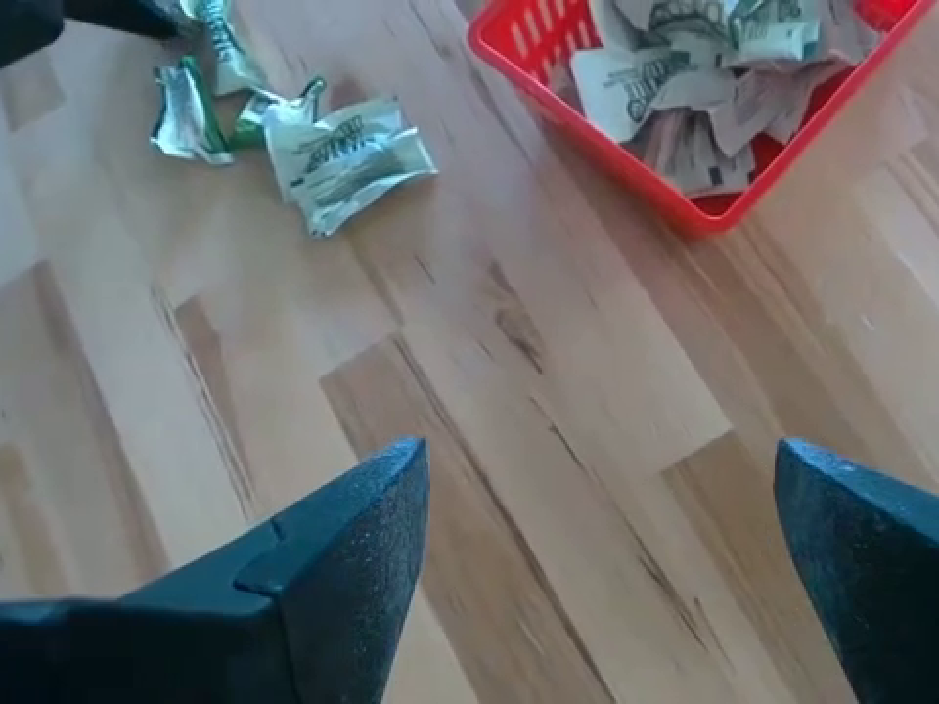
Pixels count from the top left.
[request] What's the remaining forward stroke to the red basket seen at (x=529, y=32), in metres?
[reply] I'd say 0.165 m.
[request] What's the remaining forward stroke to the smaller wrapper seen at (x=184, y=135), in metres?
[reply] I'd say 0.202 m.
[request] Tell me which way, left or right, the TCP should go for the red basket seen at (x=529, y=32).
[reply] Left.
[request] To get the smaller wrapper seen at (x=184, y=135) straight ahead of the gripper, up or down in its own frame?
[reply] Go up.
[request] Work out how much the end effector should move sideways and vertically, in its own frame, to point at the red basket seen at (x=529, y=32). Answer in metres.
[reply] The gripper should go 0.020 m to the left and 0.085 m up.
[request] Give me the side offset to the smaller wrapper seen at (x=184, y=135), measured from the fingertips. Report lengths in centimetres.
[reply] Probably 17.5 cm to the left.
